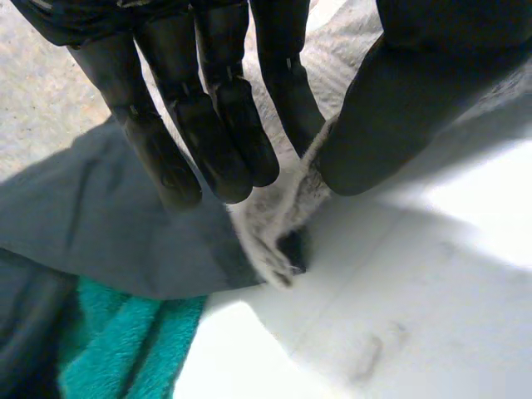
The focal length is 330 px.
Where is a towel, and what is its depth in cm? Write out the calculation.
Location: (125, 344)
Opposite edges: (61, 336), (185, 355)
Apparent span = √((185 - 61)² + (355 - 336)²) = 125 px
Actual span ≈ 7.1 cm
Distance = focal length × actual span / apparent span = 330 × 7.1 / 125 = 18.7 cm
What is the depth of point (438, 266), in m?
0.11
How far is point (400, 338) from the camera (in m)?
0.11
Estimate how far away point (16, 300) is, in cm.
18.0
